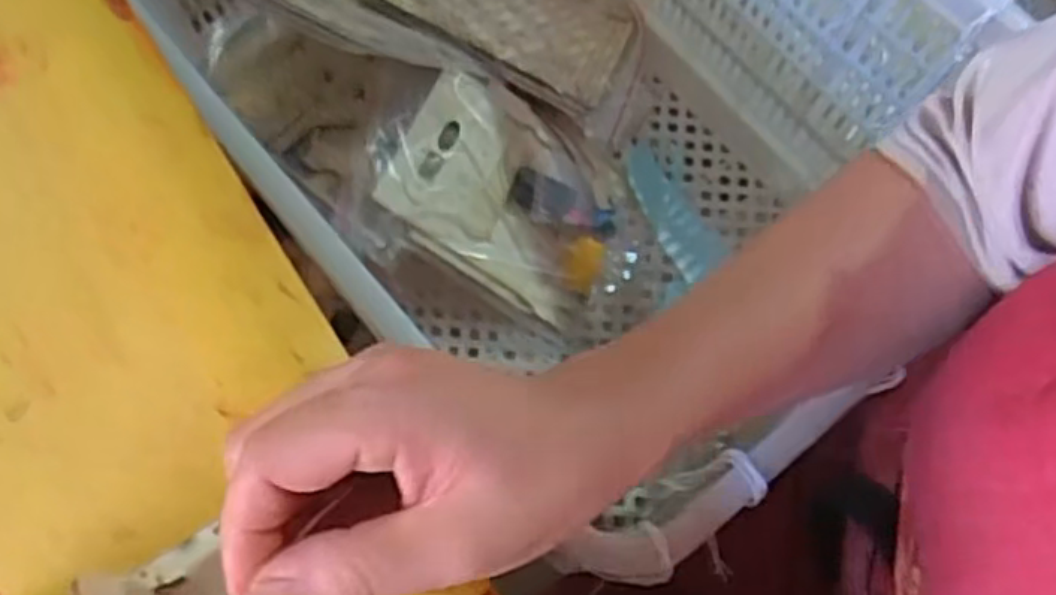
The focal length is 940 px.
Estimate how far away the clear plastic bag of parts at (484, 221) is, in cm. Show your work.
Edge pixels: (374, 162), (586, 301)
Actual span ≈ 21.7 cm
Span in pixels = √((586 - 374)² + (301 - 162)²) = 254 px
Depth = focal length × actual span / span in pixels = 940 × 21.7 / 254 = 80.3 cm
